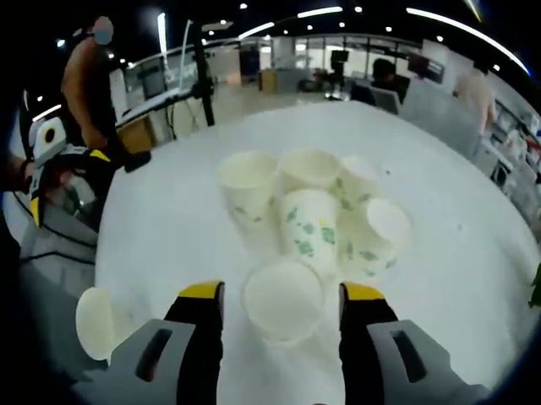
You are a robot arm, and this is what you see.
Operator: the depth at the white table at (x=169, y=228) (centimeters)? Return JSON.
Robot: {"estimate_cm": 24.0}
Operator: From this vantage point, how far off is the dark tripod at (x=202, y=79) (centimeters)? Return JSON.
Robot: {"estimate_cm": 50.8}
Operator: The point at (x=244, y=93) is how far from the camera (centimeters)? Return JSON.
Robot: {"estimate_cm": 424.7}
